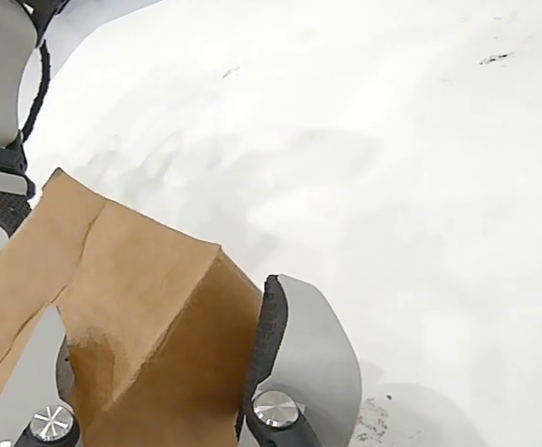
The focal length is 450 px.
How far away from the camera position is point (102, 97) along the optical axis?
0.452 m

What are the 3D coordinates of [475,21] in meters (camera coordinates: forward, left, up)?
(0.242, -0.092, 0.092)

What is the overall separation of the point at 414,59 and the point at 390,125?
0.042 meters

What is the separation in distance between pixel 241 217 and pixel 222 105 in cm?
10.9

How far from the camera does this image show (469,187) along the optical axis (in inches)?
7.36

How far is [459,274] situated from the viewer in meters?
0.167

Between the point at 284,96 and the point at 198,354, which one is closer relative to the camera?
the point at 198,354

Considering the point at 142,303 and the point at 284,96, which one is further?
the point at 284,96

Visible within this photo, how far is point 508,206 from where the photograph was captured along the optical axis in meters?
0.174

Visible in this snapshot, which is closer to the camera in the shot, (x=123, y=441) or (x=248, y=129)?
(x=123, y=441)

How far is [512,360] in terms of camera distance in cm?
14.1

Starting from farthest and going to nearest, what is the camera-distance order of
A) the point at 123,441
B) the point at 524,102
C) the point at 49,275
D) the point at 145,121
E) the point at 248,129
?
the point at 145,121 > the point at 248,129 > the point at 524,102 > the point at 49,275 > the point at 123,441

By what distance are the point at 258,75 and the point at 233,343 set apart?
23.6 centimetres

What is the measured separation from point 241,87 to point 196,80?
0.060 meters

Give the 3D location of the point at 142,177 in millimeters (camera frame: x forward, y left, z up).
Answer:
(319, 96, 32)

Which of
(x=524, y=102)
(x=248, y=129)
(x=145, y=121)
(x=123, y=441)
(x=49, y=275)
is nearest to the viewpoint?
(x=123, y=441)

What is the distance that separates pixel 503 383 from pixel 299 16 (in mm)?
273

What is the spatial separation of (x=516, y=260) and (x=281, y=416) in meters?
0.115

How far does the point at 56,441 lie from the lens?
0.225 ft

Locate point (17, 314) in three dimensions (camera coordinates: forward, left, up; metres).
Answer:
(0.120, 0.077, -0.027)

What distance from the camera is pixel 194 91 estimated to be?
13.82 inches

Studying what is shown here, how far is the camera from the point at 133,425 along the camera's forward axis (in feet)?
0.327

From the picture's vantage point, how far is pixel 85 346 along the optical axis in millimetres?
108
